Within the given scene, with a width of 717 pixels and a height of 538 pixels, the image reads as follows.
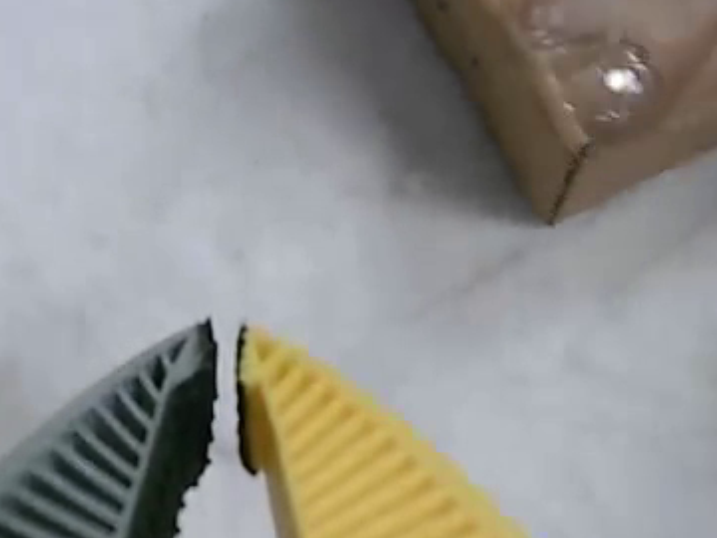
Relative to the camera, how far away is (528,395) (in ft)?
0.79

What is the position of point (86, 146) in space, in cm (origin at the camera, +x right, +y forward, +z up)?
(-8.4, 27.1, 3.8)

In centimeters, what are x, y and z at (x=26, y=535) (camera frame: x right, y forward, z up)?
(-3.3, 9.0, -2.7)

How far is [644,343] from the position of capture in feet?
0.79

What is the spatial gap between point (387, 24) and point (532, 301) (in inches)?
3.76

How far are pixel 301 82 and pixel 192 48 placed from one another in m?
0.04

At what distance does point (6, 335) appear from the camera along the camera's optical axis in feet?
0.84

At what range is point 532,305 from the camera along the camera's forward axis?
245mm

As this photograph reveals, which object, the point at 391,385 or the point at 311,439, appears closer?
the point at 311,439

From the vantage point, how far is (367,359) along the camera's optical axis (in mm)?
245

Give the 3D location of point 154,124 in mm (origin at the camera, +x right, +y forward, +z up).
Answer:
(-63, 270, 44)

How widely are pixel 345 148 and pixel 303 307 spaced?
4.9 cm

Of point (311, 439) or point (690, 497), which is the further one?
point (690, 497)

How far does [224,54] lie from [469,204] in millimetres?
90

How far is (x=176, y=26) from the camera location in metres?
0.28

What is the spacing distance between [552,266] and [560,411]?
0.04 metres

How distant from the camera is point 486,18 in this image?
0.21 meters

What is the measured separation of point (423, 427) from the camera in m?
0.24

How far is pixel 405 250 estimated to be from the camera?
25.2 centimetres

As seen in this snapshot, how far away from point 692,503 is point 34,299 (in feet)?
0.60

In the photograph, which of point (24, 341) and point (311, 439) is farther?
point (24, 341)
